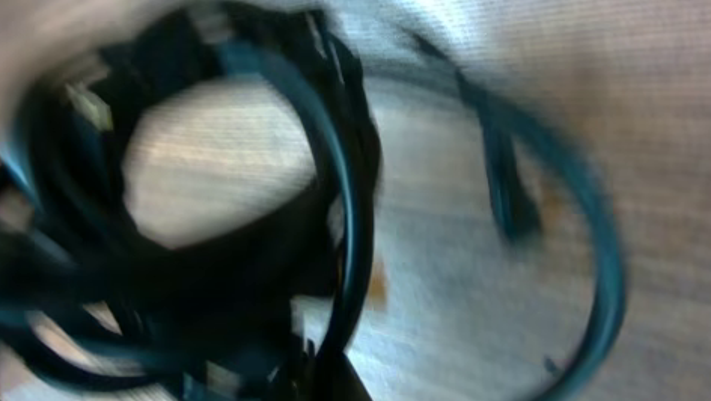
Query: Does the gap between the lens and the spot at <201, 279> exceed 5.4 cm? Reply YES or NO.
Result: YES
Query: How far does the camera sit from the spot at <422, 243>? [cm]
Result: The depth is 21.1 cm.
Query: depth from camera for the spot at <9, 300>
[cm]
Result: About 7.8 cm.
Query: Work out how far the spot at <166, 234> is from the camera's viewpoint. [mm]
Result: Roughly 335 mm.
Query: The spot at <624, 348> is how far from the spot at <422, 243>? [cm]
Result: I get 8.1 cm.
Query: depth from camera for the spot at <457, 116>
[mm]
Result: I'd estimate 193 mm.
